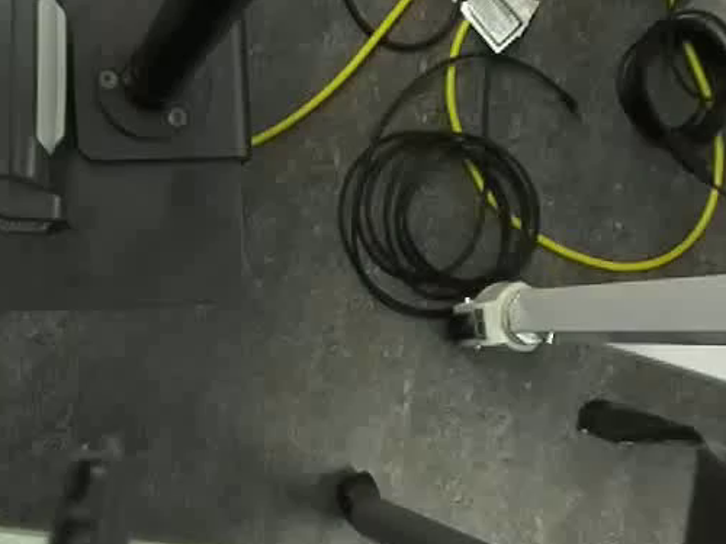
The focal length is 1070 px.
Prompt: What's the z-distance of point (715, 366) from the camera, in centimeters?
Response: Close to 137.9 centimeters.

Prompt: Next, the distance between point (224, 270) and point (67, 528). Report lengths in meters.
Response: That's roughly 0.414 meters.

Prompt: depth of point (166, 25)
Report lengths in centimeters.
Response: Somewhere near 43.9 centimeters.

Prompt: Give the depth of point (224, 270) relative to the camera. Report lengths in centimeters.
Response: I'd estimate 53.9 centimeters.

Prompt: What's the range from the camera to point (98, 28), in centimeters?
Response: I'd estimate 51.6 centimeters.

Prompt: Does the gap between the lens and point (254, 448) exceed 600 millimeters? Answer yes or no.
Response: Yes.

